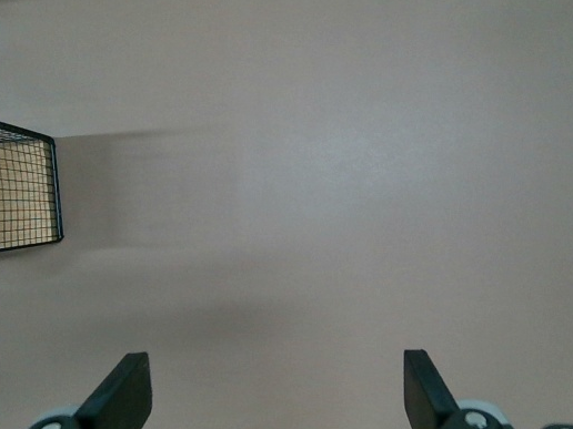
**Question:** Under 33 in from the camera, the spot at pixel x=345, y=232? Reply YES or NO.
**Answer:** YES

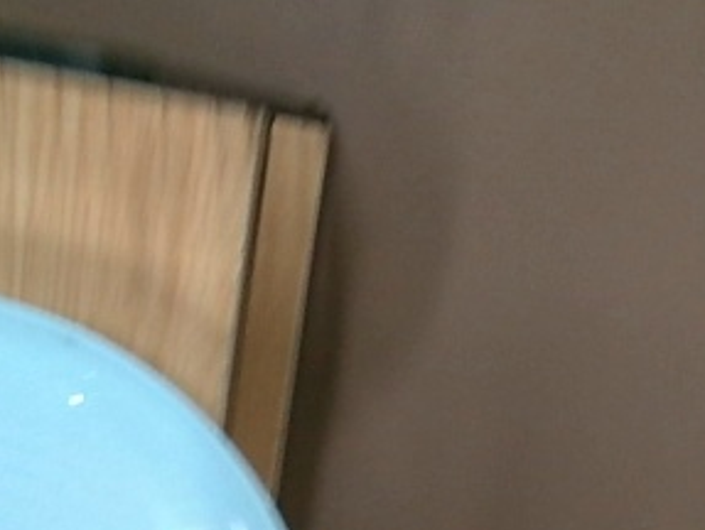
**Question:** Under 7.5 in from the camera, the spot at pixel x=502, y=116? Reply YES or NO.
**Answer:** NO

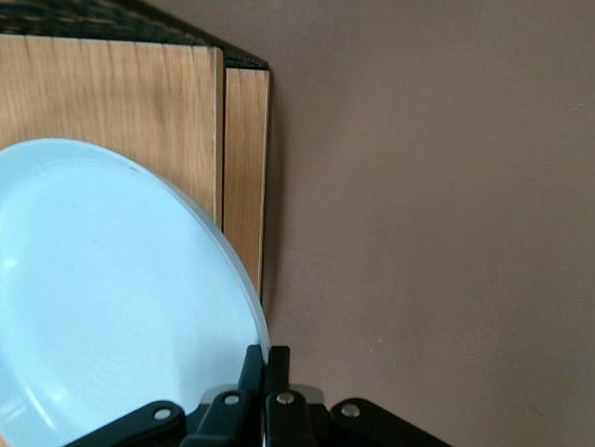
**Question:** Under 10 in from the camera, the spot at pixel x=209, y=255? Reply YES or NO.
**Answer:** YES

